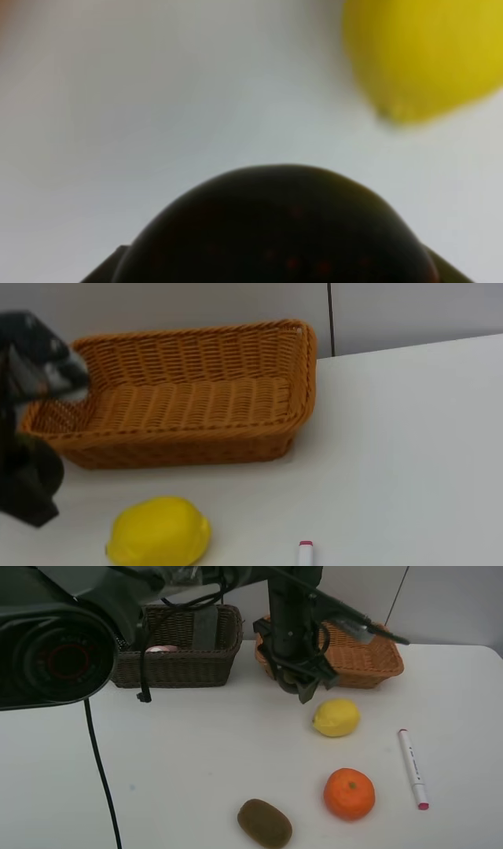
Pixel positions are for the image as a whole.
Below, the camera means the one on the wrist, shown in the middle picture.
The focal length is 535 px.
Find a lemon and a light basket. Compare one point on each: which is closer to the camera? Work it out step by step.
Lemon: at (161, 535), depth ≈ 43.5 cm
Light basket: at (178, 439), depth ≈ 50.5 cm
Compare the depths: 43.5 < 50.5
Answer: lemon
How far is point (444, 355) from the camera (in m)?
0.646
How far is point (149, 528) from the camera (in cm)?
43.7
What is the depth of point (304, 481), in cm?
53.4
